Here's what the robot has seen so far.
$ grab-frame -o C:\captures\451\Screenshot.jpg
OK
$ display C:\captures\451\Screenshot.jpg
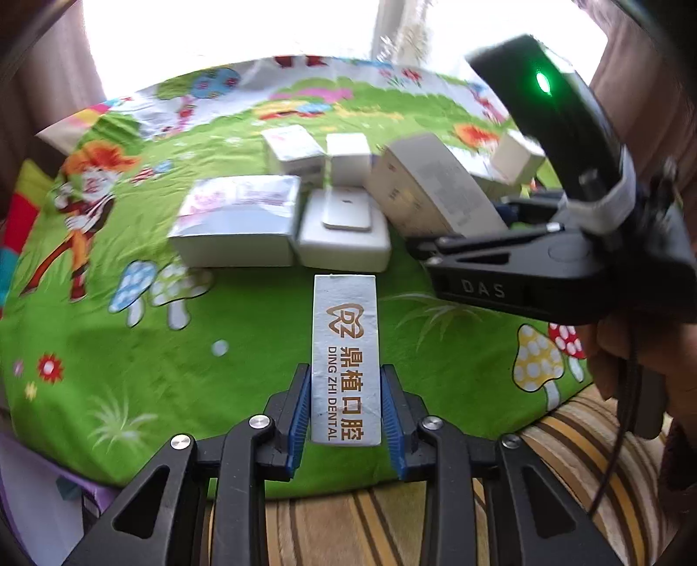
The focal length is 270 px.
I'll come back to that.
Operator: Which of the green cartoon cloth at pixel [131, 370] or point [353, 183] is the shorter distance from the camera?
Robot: the green cartoon cloth at pixel [131, 370]
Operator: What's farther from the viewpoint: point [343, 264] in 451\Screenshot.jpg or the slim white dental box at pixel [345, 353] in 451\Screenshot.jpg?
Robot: Farther: point [343, 264] in 451\Screenshot.jpg
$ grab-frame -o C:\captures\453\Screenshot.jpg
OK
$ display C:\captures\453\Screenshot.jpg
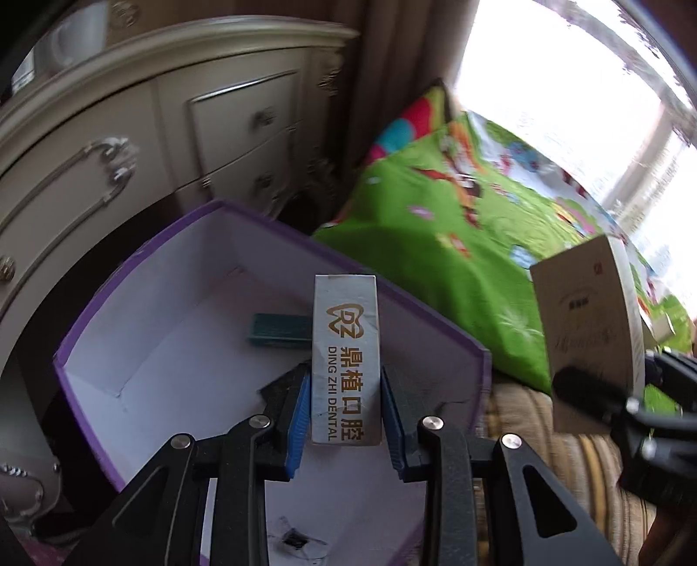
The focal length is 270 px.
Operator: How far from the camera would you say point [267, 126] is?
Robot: It's 32.4 cm away.
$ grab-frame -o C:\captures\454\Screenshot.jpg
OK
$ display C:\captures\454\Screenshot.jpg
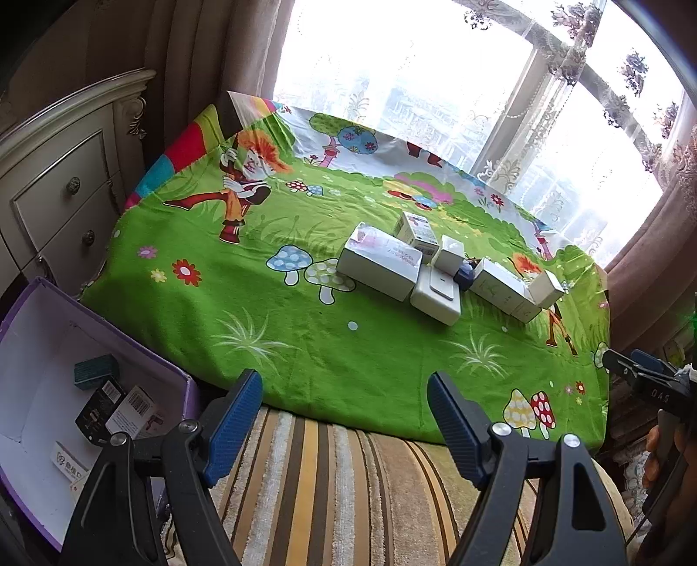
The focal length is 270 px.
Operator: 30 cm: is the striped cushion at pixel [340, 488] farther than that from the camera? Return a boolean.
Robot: False
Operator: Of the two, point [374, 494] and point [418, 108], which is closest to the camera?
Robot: Looks like point [374, 494].
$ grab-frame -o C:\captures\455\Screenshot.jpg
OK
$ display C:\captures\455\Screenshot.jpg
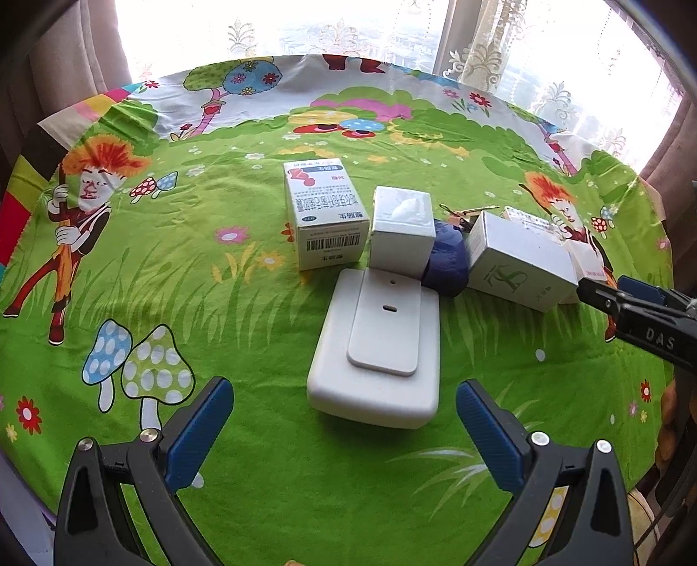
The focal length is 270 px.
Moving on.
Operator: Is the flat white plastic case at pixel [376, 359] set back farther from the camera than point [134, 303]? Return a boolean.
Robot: False
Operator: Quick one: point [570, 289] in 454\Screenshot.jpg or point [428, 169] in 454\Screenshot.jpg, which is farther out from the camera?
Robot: Point [428, 169] in 454\Screenshot.jpg, I'd say.
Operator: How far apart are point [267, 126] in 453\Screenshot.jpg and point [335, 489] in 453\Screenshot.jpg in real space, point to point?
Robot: About 46.2 cm.
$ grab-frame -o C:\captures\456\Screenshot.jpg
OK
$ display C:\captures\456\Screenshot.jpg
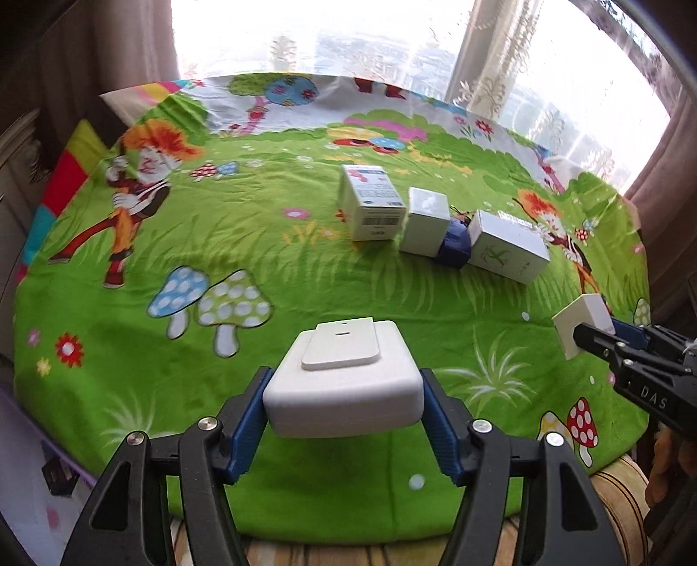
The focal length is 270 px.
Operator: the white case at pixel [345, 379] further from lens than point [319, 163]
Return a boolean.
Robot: False
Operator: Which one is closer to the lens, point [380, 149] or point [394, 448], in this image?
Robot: The nearer one is point [394, 448].
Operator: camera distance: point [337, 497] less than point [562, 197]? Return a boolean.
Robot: True
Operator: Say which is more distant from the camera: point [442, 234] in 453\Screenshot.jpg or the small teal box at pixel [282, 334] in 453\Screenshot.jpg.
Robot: The small teal box at pixel [282, 334] in 453\Screenshot.jpg is further.
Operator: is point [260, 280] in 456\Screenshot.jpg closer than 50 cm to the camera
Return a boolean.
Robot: True
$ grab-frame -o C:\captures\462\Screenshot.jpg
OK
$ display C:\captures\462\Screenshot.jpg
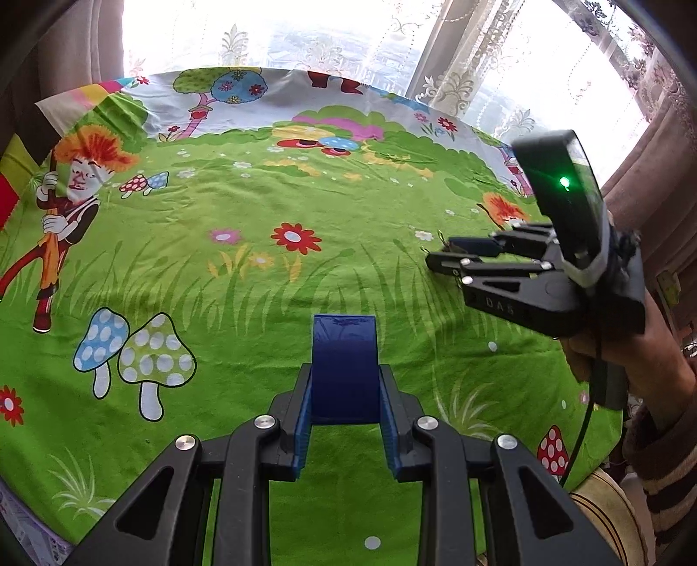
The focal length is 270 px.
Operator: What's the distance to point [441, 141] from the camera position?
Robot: Estimated at 39.9 cm.
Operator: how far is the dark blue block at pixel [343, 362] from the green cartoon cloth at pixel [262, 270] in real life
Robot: Close to 10.9 cm.
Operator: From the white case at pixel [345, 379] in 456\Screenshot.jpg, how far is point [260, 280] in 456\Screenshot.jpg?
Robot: Approximately 12.6 cm.
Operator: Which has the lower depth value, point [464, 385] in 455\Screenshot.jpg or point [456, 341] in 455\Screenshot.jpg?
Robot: Point [464, 385] in 455\Screenshot.jpg, by the look of it.
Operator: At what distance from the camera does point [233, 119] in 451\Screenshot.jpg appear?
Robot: It's about 31.3 cm away.
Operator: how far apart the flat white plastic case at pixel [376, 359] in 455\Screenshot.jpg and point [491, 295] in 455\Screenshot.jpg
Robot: That's roughly 10.8 cm.
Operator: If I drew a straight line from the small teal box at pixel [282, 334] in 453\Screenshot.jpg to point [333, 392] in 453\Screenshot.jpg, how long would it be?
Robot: About 16.9 cm apart.
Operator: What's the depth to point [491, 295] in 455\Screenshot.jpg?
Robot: 17.1 cm.
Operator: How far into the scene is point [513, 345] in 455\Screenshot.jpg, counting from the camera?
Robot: Roughly 15.5 cm from the viewpoint.
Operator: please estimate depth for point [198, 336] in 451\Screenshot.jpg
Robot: I'd say 15.8 cm.
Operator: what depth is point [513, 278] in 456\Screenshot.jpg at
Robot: Its depth is about 22.9 cm.
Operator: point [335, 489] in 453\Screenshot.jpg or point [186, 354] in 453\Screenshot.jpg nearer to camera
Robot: Should be point [335, 489] in 453\Screenshot.jpg.
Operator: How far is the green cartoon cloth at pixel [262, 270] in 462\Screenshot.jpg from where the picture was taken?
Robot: 18.8 cm.
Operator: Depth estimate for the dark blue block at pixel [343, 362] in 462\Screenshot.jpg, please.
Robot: 11.0 cm or so.
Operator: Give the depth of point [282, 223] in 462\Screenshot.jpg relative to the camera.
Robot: About 21.7 cm.
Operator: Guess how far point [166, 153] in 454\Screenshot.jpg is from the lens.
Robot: Looks like 26.0 cm.
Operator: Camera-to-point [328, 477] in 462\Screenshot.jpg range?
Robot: I'd estimate 12.8 cm.
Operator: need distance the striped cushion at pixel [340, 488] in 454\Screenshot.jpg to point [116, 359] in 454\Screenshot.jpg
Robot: It comes to 31.3 cm.
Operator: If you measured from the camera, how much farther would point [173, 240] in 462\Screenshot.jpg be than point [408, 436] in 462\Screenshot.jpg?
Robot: 10.7 cm.
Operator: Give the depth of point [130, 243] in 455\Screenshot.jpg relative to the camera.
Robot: The camera is 17.3 cm from point [130, 243] in 455\Screenshot.jpg.
